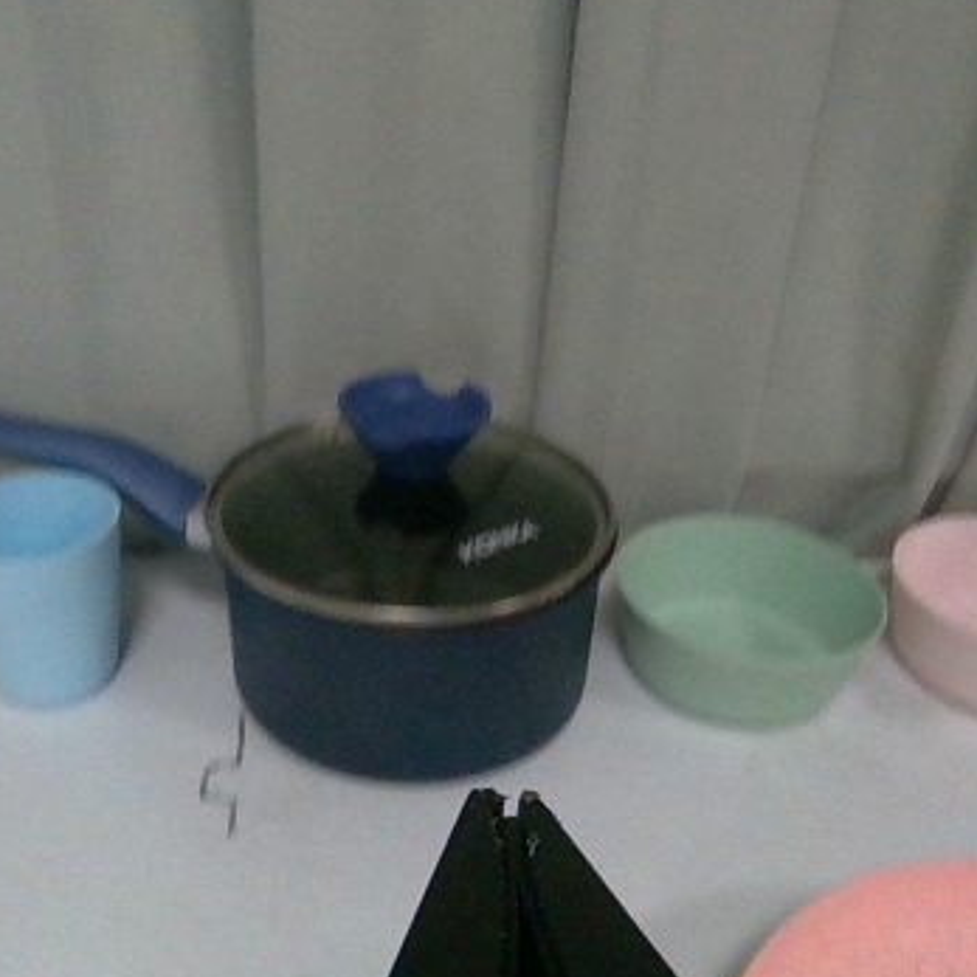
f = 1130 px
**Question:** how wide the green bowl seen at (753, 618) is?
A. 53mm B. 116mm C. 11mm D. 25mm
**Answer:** B

